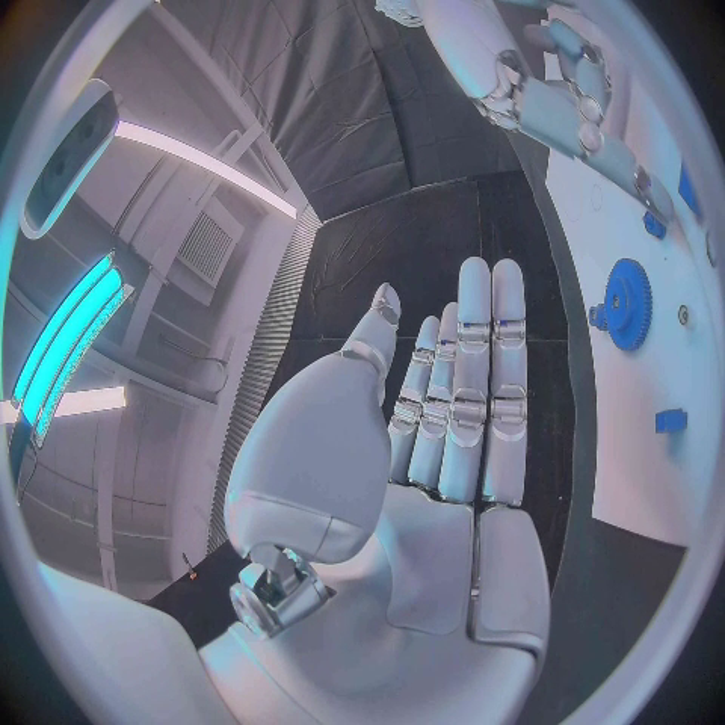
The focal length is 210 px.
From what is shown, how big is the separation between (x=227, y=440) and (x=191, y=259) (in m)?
1.44

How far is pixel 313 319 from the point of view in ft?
3.61

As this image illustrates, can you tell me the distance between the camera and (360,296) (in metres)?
0.97

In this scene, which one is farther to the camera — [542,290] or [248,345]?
[248,345]

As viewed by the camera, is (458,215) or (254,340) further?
(254,340)

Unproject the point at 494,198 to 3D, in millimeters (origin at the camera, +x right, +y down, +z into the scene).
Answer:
(641, -664, 768)

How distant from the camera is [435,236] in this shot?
0.86 m

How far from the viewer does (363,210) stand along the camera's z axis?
1204mm

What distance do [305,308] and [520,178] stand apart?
4.510ft

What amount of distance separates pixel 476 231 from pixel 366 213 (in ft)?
2.33

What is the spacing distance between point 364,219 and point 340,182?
27.0cm

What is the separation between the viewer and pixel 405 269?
0.89 meters

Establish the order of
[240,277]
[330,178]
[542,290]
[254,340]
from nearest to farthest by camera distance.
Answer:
[542,290]
[330,178]
[254,340]
[240,277]

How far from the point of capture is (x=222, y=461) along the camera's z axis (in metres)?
1.18

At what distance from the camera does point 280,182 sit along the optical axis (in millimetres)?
2035

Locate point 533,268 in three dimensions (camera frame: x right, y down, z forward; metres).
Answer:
(0.644, -0.298, 0.592)

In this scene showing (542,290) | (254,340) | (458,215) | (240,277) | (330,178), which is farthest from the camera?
(240,277)

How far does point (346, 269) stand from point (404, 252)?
0.34m

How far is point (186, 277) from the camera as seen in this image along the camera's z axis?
1419 mm

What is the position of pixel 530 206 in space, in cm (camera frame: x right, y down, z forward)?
(77.4, -59.7, 65.9)

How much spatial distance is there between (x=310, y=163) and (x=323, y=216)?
33.2 cm

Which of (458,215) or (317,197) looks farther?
(317,197)

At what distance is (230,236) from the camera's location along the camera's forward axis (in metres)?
1.78
